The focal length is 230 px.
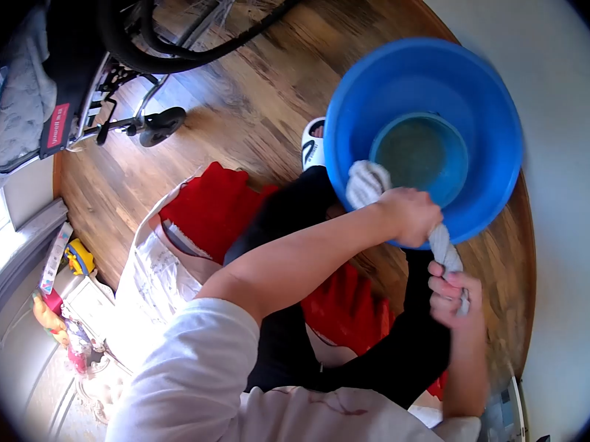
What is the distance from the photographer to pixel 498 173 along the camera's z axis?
0.507m

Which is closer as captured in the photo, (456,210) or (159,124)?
(159,124)

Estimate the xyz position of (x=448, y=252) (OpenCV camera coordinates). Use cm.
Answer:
(22.1, 4.5, 26.9)

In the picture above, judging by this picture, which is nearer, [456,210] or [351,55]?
[351,55]

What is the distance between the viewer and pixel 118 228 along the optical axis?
111.0cm

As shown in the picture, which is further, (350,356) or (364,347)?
(364,347)

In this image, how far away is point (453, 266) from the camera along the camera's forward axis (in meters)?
0.253

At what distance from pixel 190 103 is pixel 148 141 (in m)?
0.206

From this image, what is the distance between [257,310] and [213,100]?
710 mm

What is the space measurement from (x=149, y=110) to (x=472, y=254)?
4.994 ft

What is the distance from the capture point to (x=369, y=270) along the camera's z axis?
2.862ft

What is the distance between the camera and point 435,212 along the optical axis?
0.916 ft

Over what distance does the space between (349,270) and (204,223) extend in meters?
0.563

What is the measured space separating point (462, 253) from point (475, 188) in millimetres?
371

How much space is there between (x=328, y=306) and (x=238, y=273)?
0.483 meters

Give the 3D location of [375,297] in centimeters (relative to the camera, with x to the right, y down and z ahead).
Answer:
(32.0, 30.5, 82.2)

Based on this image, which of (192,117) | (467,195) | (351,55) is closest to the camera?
(351,55)

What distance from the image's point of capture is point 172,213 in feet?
1.332

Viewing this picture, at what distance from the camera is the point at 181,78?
627mm

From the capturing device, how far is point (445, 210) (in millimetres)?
636

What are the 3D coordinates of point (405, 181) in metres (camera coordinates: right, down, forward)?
(0.328, -0.118, 0.610)

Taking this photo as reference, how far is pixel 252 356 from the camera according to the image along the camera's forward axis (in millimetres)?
181

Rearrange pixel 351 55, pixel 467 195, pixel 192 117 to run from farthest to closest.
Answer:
pixel 192 117
pixel 467 195
pixel 351 55
